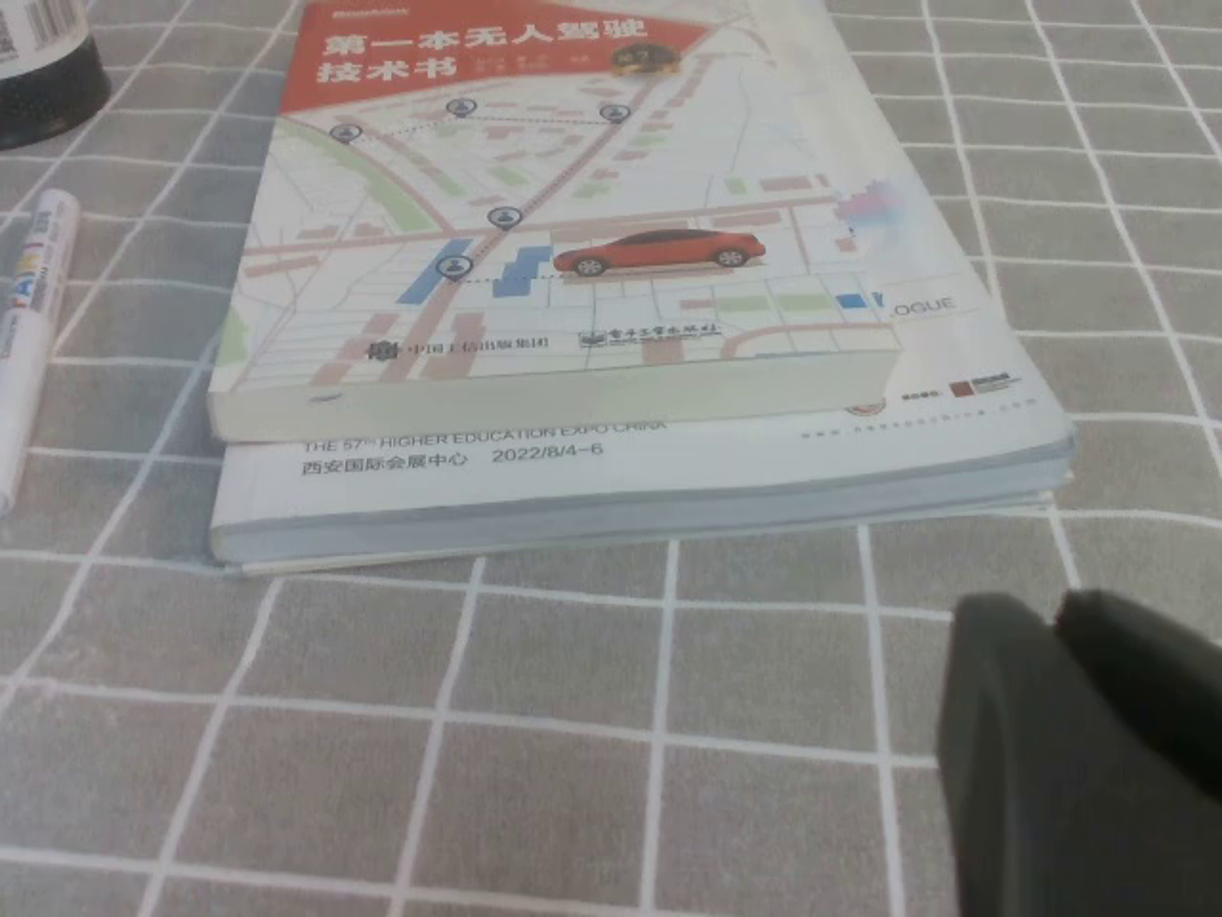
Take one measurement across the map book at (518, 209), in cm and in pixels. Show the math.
Actual size ≈ 19.8 cm
Edge pixels: (251, 223), (886, 191)
Apparent size = √((886 − 251)² + (223 − 191)²) = 636 px
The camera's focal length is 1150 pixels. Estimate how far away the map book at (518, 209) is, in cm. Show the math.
Depth = focal length × actual size ÷ apparent size = 1150 × 19.8 ÷ 636 = 35.8 cm
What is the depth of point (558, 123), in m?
0.382
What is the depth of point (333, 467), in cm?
28.8
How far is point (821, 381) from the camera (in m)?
0.296
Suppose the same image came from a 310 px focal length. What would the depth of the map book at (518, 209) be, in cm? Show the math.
Depth = focal length × actual size ÷ apparent size = 310 × 19.8 ÷ 636 = 9.7 cm
